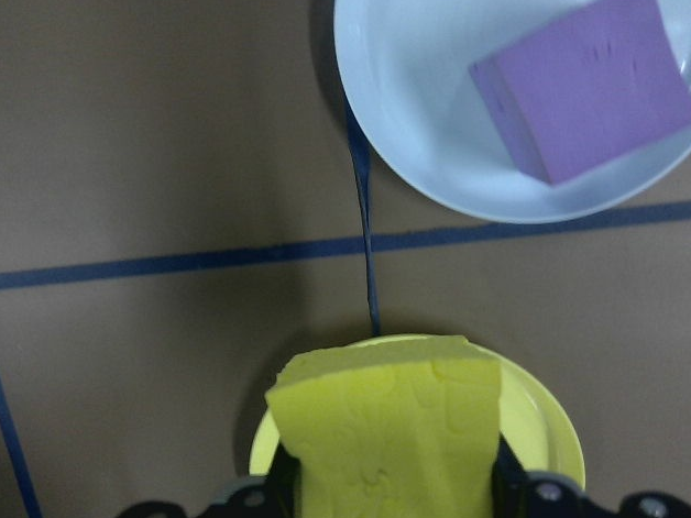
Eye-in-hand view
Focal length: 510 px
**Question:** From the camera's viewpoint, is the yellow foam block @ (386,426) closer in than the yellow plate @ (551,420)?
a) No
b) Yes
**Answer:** b)

